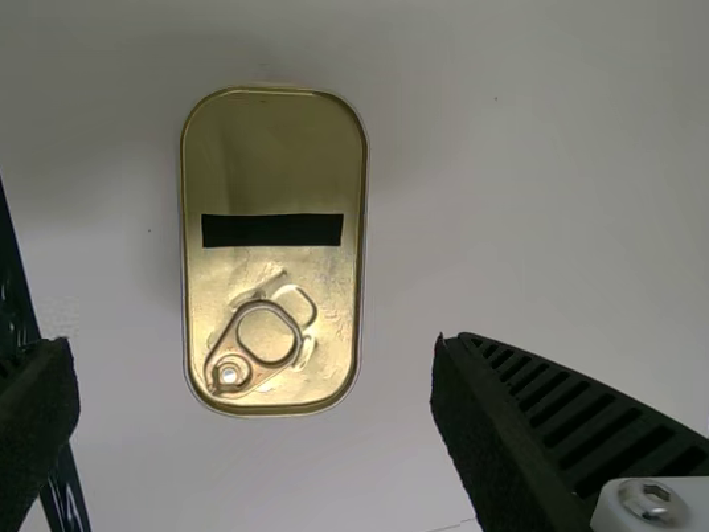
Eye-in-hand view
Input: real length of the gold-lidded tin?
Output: Roughly 10.1 centimetres at its longest.
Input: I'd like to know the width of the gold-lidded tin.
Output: 5.7 centimetres, roughly.
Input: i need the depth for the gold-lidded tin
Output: About 15.5 centimetres.
